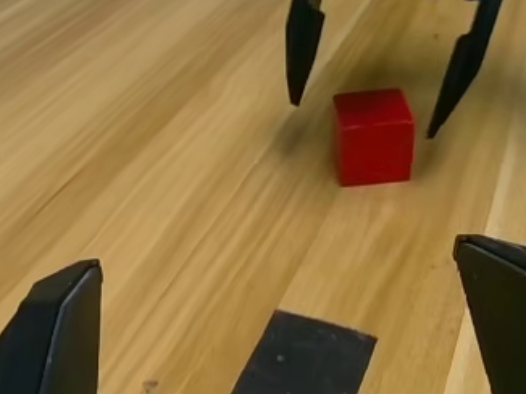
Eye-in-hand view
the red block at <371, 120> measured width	4.2 centimeters.
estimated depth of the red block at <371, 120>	34.6 centimeters.
